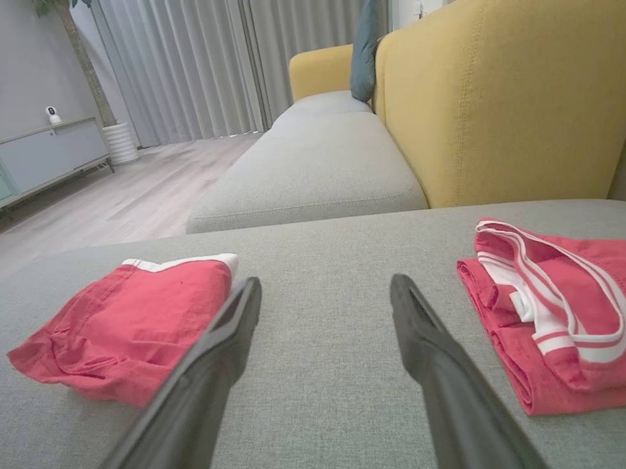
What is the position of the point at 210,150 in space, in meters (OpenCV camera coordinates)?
(-1.005, -0.828, 3.267)

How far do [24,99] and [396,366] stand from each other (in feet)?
11.524

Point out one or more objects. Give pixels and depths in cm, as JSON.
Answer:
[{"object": "garment", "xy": [131, 319], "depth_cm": 26.6}]

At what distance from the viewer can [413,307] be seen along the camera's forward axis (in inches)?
3.58

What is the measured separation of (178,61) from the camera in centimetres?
360.5

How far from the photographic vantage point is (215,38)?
346.1 centimetres

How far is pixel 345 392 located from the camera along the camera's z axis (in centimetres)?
23.1

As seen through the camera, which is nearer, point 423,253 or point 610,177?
point 423,253

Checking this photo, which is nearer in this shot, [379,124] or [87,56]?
[379,124]

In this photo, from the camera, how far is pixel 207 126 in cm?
388.6

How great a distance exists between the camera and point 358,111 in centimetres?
172.4

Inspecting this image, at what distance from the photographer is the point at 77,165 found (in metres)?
2.625

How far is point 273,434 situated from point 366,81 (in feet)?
6.010

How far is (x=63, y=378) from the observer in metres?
0.224

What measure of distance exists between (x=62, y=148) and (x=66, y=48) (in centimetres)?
122.3

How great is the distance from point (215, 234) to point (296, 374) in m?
0.353

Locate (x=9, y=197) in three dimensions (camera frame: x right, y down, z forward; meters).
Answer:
(-1.949, -0.238, 2.065)

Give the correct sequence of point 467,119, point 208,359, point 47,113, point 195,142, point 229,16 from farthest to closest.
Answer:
point 195,142 > point 229,16 > point 47,113 > point 467,119 > point 208,359
